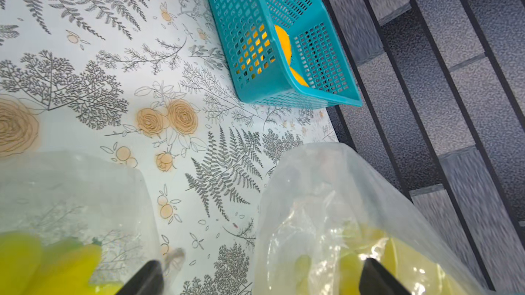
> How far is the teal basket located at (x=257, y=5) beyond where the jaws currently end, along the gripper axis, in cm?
26.8 cm.
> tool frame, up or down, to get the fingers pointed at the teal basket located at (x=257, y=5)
Up.
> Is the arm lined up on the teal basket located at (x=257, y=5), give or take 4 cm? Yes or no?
no
